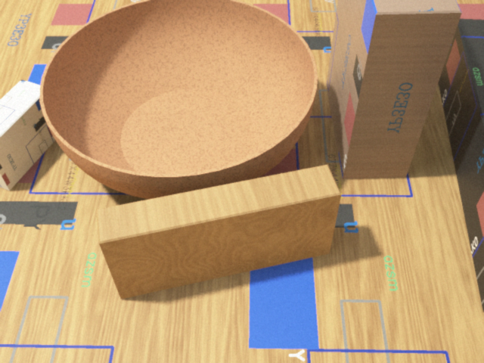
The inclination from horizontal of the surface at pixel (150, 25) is 73 deg.
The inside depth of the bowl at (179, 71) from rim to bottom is 0.055 metres.
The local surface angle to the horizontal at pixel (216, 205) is 0 deg.
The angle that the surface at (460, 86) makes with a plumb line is 0 deg.
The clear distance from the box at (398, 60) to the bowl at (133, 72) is 0.018 metres.
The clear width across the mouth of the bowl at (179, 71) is 0.165 metres.
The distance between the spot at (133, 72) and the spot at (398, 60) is 0.200 metres.
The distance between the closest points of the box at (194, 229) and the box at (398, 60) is 0.041 metres.
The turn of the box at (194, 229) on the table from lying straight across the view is 14 deg.
